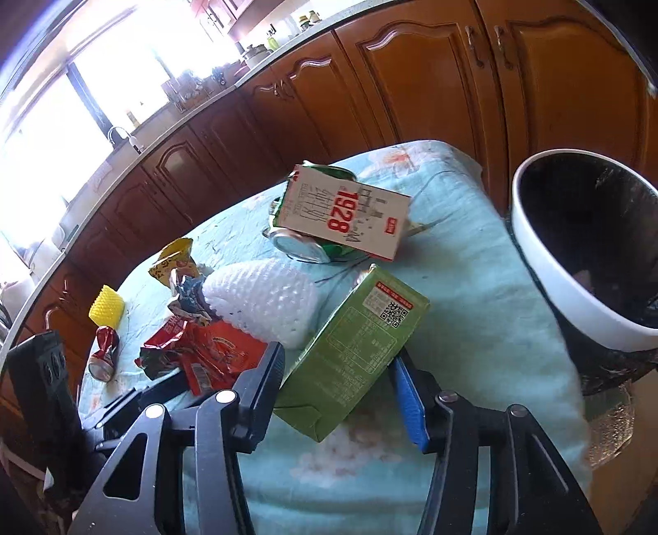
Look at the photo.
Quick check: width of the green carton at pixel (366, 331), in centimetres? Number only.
3.3
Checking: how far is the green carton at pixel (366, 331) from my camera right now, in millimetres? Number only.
110
